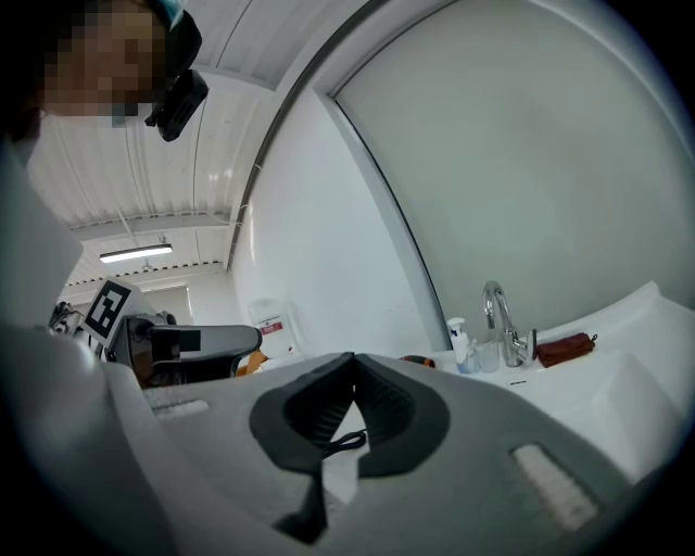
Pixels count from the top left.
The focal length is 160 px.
If you measured straight from the spot at pixel column 452, row 288 to the spot at pixel column 463, row 361 with a ruler, what would you get? Tell me briefly.
About 32.2 cm, straight-line.
What is the true 3D distance from the spot at pixel column 236, row 234 to the spot at pixel column 277, row 286? Tell me briefly.
About 198.6 cm, straight-line.
So how far away from us is the spot at pixel column 452, row 288 in this picture? Tell me briefly.
Close to 61.6 cm.
The spot at pixel column 463, row 361 or the spot at pixel column 236, row 234, which one's closer? Tell me briefly.
The spot at pixel column 463, row 361 is closer.
